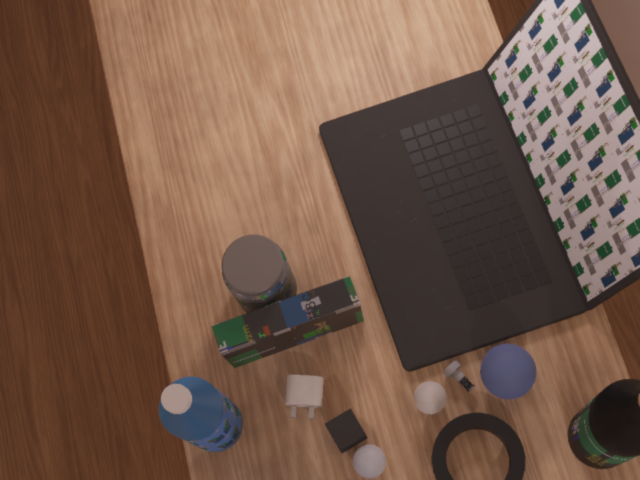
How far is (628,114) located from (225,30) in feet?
1.948

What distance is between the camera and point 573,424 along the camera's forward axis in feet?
3.671

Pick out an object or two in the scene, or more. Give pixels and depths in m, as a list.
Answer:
- laptop [498, 189]: 1.251 m
- bolt [458, 375]: 1.175 m

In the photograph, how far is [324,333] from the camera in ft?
3.981

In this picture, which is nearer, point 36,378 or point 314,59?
point 314,59

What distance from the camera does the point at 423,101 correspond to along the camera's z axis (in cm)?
130.0

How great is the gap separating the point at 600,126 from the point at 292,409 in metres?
0.501

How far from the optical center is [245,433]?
1.196m

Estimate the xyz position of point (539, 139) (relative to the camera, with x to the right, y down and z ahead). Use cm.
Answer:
(27.9, -12.8, 121.9)

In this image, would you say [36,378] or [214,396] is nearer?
[214,396]

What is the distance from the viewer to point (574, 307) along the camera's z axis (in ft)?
3.914

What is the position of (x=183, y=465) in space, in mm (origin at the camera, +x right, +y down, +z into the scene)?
(-257, 425, 1807)

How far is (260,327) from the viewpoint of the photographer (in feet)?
3.732

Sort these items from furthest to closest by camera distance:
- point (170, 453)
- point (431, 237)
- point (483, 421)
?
point (170, 453), point (431, 237), point (483, 421)

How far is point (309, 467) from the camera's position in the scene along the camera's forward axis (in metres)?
1.175

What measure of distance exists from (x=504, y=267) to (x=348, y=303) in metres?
0.220

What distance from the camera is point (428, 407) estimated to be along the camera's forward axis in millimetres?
1150

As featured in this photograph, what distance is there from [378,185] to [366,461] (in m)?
0.361
